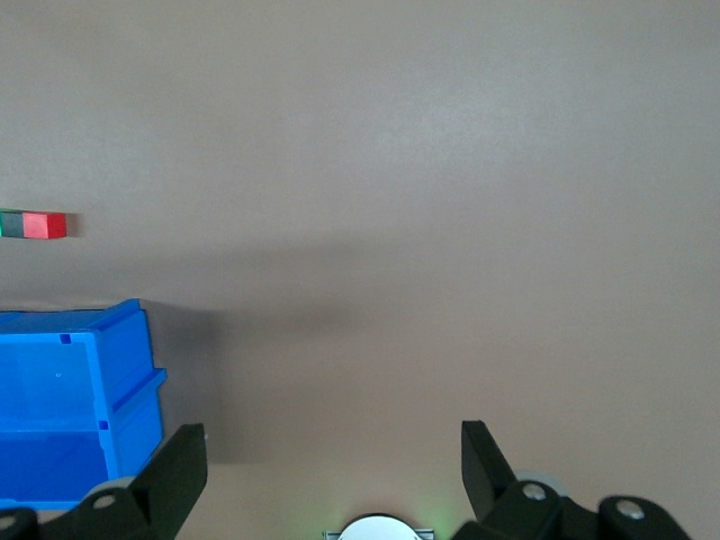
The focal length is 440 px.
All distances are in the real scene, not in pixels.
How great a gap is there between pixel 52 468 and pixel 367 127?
2.209ft

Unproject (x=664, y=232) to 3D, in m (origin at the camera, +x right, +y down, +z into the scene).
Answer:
(0.418, -0.055, 0.598)

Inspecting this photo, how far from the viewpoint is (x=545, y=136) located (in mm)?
581

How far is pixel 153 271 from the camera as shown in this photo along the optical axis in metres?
0.658

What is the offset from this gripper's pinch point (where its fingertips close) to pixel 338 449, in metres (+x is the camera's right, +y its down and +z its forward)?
(-0.030, 0.229, 0.542)

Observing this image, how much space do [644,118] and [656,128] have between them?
0.072 ft

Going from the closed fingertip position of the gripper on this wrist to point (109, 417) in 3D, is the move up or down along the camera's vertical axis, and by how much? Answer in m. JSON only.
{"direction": "down", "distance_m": 0.127}

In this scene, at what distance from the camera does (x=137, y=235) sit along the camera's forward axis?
64.8 centimetres

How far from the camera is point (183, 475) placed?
13.1 cm

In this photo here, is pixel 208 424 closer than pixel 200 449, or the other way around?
pixel 200 449

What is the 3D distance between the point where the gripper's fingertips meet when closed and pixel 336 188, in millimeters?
484

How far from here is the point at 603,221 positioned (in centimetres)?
60.0

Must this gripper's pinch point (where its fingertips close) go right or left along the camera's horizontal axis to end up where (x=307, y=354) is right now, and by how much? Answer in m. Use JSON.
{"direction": "left", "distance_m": 0.074}

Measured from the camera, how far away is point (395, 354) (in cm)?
66.3

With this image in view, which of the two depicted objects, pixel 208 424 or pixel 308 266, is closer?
pixel 308 266

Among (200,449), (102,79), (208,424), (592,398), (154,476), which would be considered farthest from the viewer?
(208,424)

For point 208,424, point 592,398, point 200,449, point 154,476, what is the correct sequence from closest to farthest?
point 154,476
point 200,449
point 592,398
point 208,424

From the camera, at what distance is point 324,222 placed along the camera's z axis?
62.6cm

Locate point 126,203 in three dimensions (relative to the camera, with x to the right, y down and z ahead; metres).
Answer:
(-0.348, -0.101, 0.638)

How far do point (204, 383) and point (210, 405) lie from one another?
40mm

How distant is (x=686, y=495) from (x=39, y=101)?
114.3 cm

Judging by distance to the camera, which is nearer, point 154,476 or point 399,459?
point 154,476

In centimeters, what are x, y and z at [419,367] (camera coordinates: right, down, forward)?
(8.6, 14.6, 66.6)

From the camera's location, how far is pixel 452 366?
2.171ft

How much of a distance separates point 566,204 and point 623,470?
1.435 ft

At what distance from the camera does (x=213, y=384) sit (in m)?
0.694

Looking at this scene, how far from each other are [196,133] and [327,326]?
33.6 centimetres
